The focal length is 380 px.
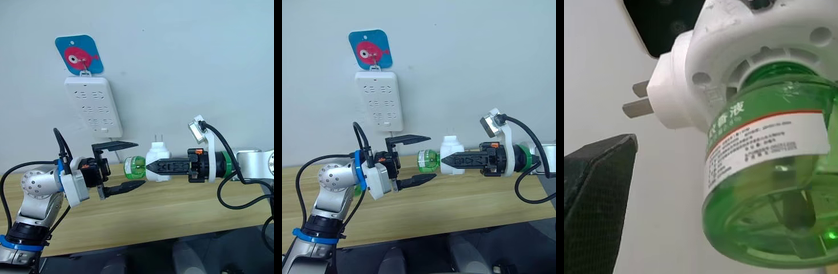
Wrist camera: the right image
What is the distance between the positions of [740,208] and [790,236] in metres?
0.02

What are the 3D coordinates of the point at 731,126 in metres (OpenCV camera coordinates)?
(0.007, -0.003, 0.087)

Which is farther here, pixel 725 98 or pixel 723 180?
pixel 725 98

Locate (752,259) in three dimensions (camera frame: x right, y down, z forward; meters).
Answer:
(0.013, 0.031, 0.098)

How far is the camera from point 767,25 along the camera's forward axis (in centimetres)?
9.7

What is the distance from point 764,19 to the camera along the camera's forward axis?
0.319ft

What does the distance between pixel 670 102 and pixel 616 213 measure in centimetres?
5.2

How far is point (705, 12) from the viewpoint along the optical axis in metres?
0.11

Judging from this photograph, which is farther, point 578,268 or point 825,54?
point 825,54

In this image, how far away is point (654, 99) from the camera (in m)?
0.13

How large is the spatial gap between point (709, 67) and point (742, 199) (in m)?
0.04

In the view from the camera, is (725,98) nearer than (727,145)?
No

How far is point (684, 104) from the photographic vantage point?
0.12 metres

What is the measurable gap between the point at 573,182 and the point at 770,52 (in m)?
0.06

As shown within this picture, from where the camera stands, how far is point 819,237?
9.2cm

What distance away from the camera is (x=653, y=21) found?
18.0 cm

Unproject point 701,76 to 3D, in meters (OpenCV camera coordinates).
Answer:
(0.000, -0.018, 0.113)

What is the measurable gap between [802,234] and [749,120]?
0.03 metres

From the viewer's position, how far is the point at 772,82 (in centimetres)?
9.1

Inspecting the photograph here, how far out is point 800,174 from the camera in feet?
0.25
